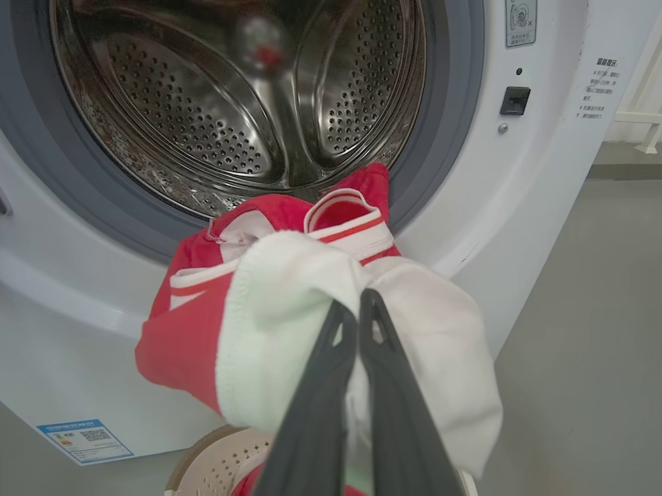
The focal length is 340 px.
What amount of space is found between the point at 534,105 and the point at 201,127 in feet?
1.561

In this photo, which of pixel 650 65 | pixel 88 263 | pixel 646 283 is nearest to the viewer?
pixel 88 263

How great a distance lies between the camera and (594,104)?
0.788 ft

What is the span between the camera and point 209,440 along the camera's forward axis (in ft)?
1.195

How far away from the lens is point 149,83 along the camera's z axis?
1.622ft

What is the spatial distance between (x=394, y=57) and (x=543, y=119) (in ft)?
1.046

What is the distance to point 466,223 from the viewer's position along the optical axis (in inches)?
12.51

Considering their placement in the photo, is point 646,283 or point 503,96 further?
point 646,283

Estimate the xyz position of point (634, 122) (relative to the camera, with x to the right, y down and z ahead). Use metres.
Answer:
(1.091, -0.452, 1.049)

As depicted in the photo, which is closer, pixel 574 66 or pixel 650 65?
pixel 574 66

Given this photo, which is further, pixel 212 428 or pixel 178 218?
pixel 212 428

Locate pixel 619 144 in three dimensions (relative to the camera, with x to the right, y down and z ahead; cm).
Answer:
(110.0, -39.7, 112.9)

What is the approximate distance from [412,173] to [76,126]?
26.7 cm

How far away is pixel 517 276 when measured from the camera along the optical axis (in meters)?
0.355

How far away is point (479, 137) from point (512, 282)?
0.182 m

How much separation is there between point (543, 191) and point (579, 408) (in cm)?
43.4

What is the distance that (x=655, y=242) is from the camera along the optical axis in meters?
0.825

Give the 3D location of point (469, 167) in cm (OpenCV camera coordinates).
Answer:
(12.2, -7.1, 28.2)

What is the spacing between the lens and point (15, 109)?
0.207 metres

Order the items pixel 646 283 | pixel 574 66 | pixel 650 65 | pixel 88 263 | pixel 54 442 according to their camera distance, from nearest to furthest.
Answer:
1. pixel 574 66
2. pixel 88 263
3. pixel 54 442
4. pixel 646 283
5. pixel 650 65

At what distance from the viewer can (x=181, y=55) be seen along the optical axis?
0.476 metres

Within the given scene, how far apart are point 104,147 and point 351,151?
373 millimetres

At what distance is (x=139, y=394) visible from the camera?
0.374 meters
